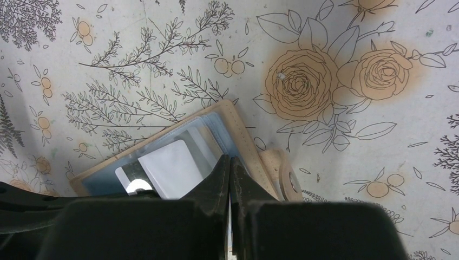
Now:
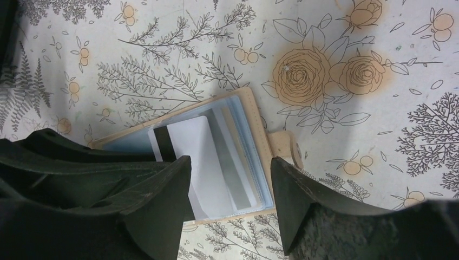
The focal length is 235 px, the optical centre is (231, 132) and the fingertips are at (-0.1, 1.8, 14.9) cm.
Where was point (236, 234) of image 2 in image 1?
out of view
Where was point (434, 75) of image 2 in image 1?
out of view
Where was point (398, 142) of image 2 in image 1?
[437, 155]
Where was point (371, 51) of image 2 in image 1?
[391, 42]
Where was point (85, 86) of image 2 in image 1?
[55, 120]
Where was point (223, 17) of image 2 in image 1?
[194, 21]
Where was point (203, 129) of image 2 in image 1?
[183, 155]
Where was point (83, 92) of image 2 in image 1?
[54, 127]
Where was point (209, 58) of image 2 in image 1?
[185, 74]
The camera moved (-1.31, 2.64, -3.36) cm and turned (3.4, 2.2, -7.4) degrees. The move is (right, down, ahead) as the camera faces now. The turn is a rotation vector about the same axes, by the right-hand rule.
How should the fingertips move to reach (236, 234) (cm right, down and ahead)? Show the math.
Same point in image 1: out of view, so can't triangulate
Depth by eye ≈ 20.9 cm
Right of the camera = (x − centre x) × depth / focal length = (236 − 231) × 20.9 / 235 = 0.4 cm
Down from the camera = (y − centre y) × depth / focal length = (234 − 132) × 20.9 / 235 = 9.1 cm
From the fingertips = (right, down, depth) − fingertips = (0.4, 9.1, 20.9) − (-0.1, 1.8, 14.9) = (0.5, 7.3, 6.0) cm
If I closed now, would that point be between the fingertips? no
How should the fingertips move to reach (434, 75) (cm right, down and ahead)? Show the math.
Same point in image 1: out of view, so can't triangulate
Depth by eye ≈ 14.8 cm
Right of the camera ≈ 13.0 cm
Down from the camera ≈ -3.7 cm
From the fingertips = (right, down, depth) − fingertips = (13.0, -3.7, 14.8) − (-0.1, 1.8, 14.9) = (13.1, -5.5, -0.1) cm
If I closed now, would that point be between the fingertips? no
